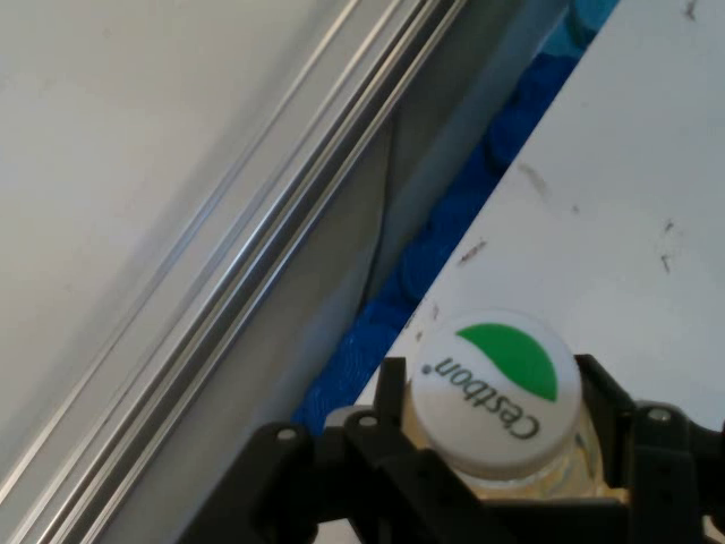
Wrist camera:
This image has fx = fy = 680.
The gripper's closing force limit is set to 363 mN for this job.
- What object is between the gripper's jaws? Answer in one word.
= Bottle
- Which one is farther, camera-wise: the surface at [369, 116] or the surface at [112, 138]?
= surface at [369, 116]
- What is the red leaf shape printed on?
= The leaf shape is green, on the cap.
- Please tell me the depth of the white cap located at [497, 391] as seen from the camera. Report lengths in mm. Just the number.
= 149
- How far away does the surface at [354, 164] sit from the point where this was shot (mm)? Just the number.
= 532
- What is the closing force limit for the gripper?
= The closing force limit is 363 mN.
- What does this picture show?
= A black gripper is around a bottle with a white Cestbon cap, next to a white surface with dark scuff marks, some blue material and a pale panel with metallic trim.
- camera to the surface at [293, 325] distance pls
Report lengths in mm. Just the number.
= 674
